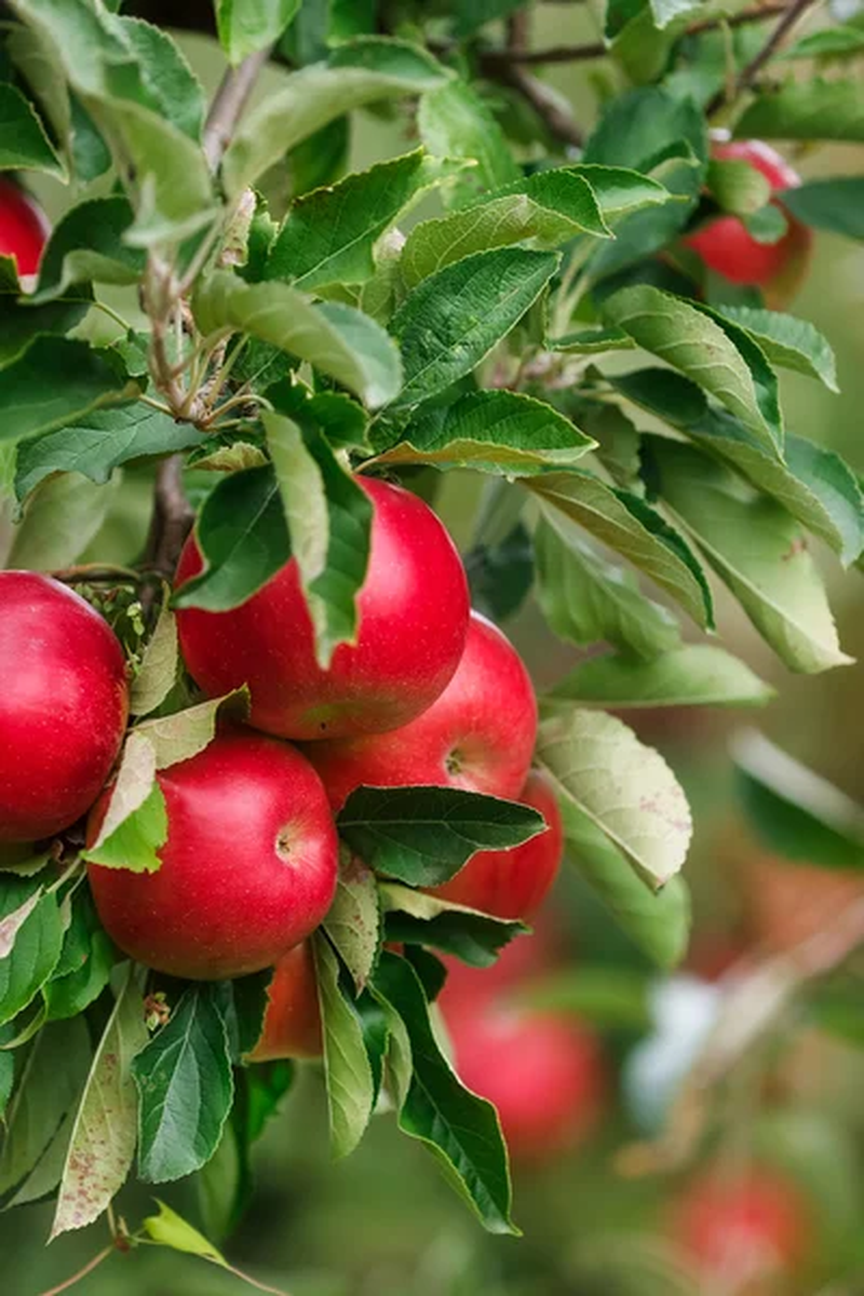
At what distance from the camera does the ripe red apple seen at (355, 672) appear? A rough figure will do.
Around 600 millimetres.

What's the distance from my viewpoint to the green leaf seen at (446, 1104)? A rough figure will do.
The camera is 652 millimetres from the green leaf seen at (446, 1104).

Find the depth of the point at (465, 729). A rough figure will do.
I'd say 657 millimetres.

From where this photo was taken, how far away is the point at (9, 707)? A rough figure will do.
Looks like 594 millimetres.

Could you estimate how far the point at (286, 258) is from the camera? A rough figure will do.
About 597 millimetres.

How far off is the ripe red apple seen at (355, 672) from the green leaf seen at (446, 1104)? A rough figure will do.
Approximately 130 millimetres.

